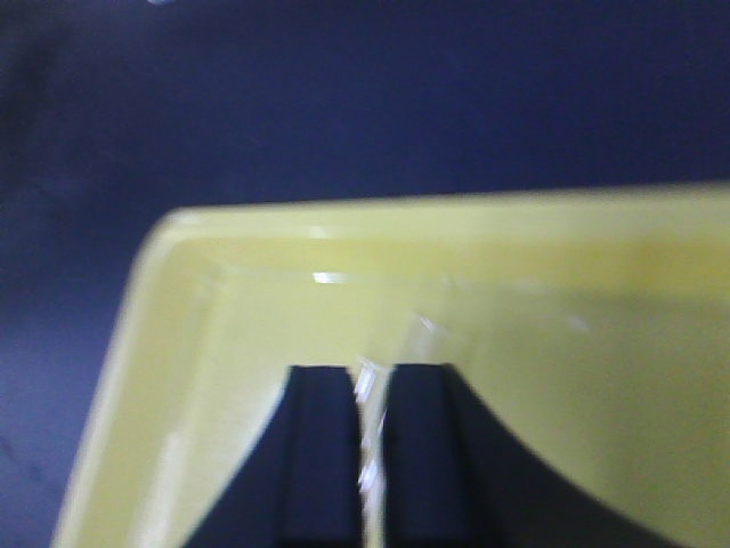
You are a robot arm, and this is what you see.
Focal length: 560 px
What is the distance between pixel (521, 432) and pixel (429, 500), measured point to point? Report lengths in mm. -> Roughly 155 millimetres in a straight line.
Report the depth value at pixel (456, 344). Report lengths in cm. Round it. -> Its depth is about 24 centimetres.
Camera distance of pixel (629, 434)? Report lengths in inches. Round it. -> Estimated at 8 inches.
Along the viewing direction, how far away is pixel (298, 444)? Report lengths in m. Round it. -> Depth: 0.08 metres.
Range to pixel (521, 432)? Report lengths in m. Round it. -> 0.22 metres.
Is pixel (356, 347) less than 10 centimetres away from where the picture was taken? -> no
